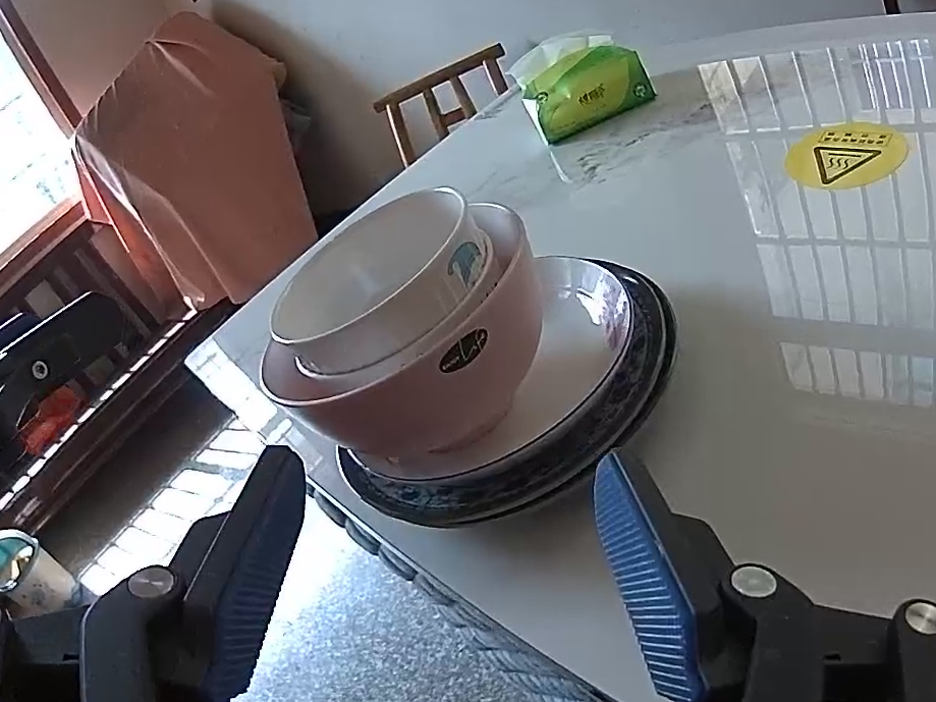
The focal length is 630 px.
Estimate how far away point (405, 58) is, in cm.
197.0
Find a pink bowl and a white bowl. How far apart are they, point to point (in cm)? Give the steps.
Pink bowl: at (450, 394), depth ≈ 25.8 cm
White bowl: at (417, 233), depth ≈ 32.4 cm
Gap in the image plane ≈ 7.5 cm
Depth gap = 32.4 − 25.8 = 6.6 cm
Total distance = √(gap in the image plane² + depth gap²) = √(7.5² + 6.6²) = 10.0 cm
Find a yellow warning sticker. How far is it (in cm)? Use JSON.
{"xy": [846, 155], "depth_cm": 37.4}
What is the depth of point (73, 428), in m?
2.129
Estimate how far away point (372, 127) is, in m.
2.341
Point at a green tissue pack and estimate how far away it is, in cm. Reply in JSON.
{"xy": [575, 82], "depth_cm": 63.1}
